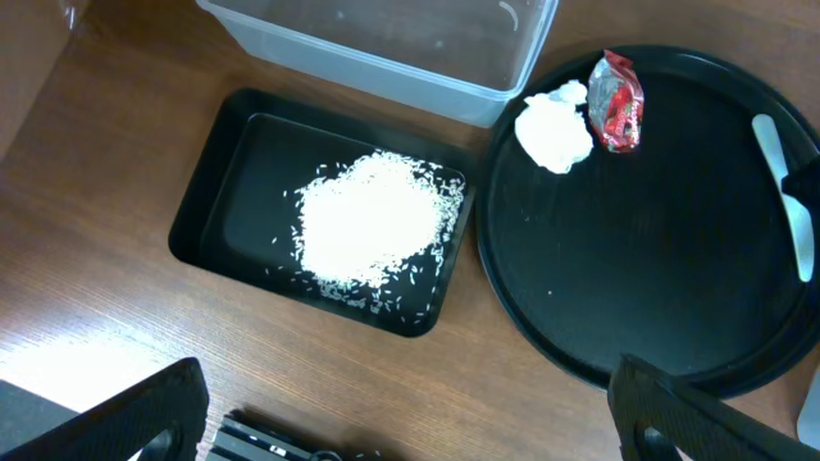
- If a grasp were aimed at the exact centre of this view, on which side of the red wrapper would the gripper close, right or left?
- left
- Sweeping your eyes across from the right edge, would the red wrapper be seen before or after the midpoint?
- before
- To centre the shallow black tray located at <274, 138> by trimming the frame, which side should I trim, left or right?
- right
